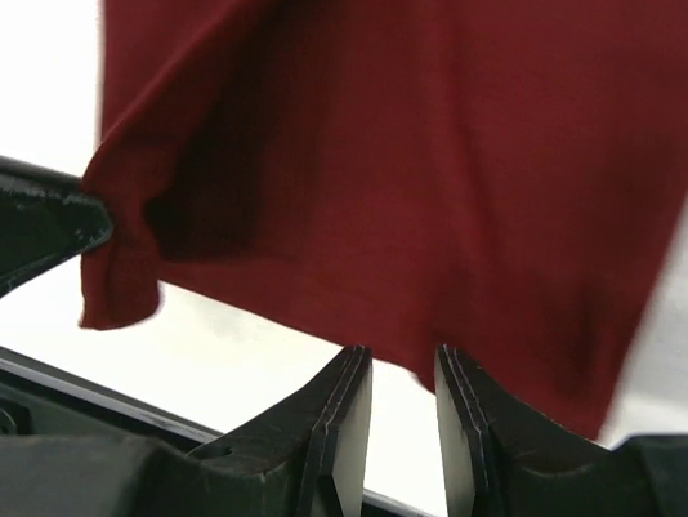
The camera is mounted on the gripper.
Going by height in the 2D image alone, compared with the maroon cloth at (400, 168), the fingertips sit lower.
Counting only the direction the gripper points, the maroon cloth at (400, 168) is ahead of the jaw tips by 6.6 centimeters.
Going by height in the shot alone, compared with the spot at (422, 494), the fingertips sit higher.
